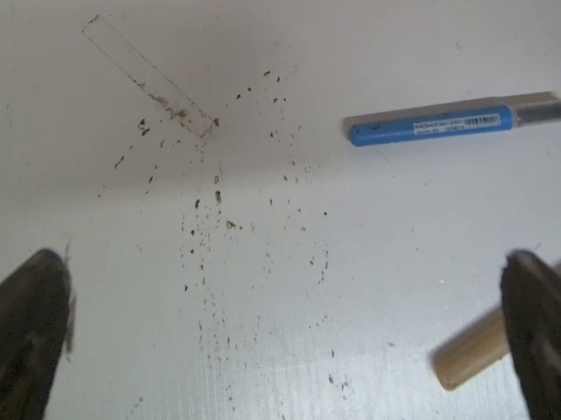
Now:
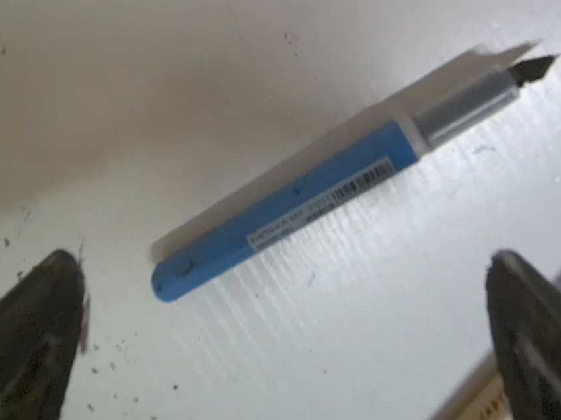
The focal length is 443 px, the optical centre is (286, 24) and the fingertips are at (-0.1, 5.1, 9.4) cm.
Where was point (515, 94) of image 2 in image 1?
out of view
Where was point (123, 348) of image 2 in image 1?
[308, 171]
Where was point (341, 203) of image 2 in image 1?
[467, 132]
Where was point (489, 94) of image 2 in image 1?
[554, 115]
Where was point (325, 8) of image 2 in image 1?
[480, 38]
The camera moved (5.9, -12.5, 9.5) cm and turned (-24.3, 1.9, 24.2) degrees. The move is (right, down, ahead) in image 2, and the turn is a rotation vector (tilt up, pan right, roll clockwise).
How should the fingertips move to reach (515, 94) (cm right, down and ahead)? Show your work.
In image 1: out of view, so can't triangulate
Depth by eye: about 11.3 cm
Right of the camera = (x - centre x) * depth / focal length = (515 - 286) * 11.3 / 443 = 5.8 cm
Down from the camera = (y - centre y) * depth / focal length = (94 - 24) * 11.3 / 443 = 1.8 cm
From the fingertips = (right, down, depth) - fingertips = (5.8, 1.8, 11.3) - (-0.1, 5.1, 9.4) = (5.9, -3.3, 1.9) cm
If I closed now, would that point be between the fingertips? no
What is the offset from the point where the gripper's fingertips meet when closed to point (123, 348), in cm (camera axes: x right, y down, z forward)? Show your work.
In image 1: (308, 171)
Lens distortion: small
Without the rotation = (308, 171) rotated by (24.3, -1.9, -24.2) degrees = (310, -35)
Parallax in y = -35 - 348 = -383 px
Pixels from centre = -35 - 24 = -59 px
Depth = (focal length * move down - pixels from centre * move ahead) / parallax = (443 * (-12.5) - (-59) * 9.5) / (-383) = (-5537.5 - (-560.5)) / (-383) = -4977 / (-383) = 13.0 cm
Right of the camera: about -4.8 cm
Down from the camera: about 8.9 cm
From the fingertips = (right, down, depth) - fingertips = (-4.8, 8.9, 13.0) - (-0.1, 5.1, 9.4) = (-4.7, 3.8, 3.6) cm
If I closed now, would that point be between the fingertips? no
